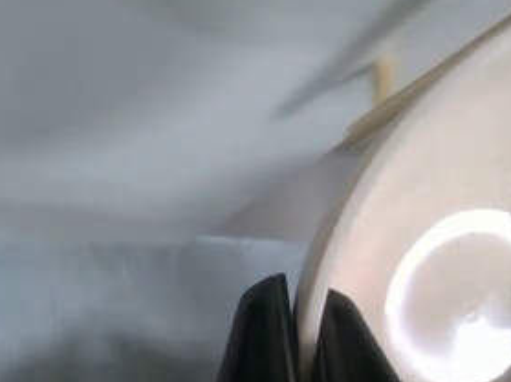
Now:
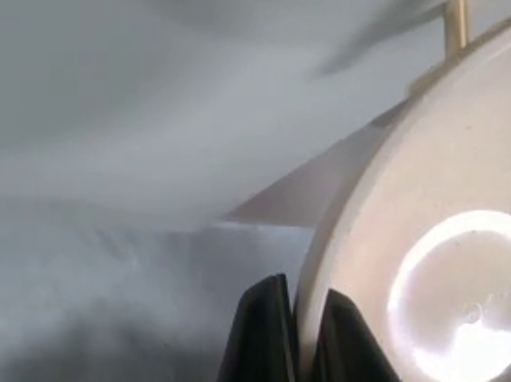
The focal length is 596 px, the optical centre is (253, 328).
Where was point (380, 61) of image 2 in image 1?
[324, 107]
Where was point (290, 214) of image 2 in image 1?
[273, 229]
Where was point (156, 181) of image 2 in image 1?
[141, 203]
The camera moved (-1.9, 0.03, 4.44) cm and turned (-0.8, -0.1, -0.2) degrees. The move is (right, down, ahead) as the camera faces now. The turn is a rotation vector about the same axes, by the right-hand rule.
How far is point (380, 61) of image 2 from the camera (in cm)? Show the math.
In image 1: (324, 107)
Lens distortion: small
Corrected for the turn = (324, 107) rotated by (0.8, 0.1, 0.2) degrees = (326, 98)
Shift in x = 326 - 380 = -54 px
Pixels from centre = 326 - 253 = 73 px
Depth = (focal length · move right - pixels from centre · move ahead) / shift = (596 · (-1.9) - 73 · 4.44) / (-54) = (-1132.4 - 324.12) / (-54) = -1456.52 / (-54) = 27.0 cm
